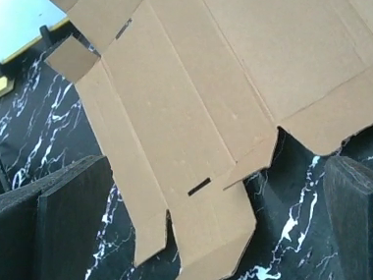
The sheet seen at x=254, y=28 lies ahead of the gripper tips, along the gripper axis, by 6.8 in.
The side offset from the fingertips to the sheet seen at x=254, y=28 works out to 1.1 in to the right.
